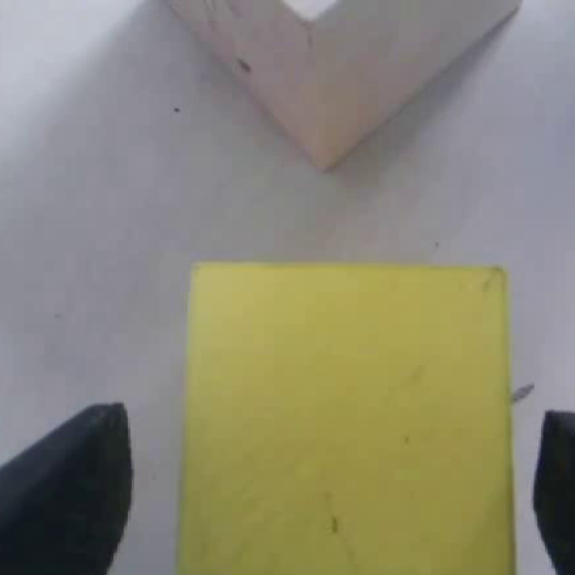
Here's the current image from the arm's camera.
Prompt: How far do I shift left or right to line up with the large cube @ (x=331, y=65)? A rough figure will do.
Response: 2 millimetres to the left

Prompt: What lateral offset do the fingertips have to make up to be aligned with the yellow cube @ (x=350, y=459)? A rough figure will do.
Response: 1 millimetre to the right

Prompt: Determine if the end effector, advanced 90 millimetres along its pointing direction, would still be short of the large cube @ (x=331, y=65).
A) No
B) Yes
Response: A

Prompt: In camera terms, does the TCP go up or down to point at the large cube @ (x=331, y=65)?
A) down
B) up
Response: B

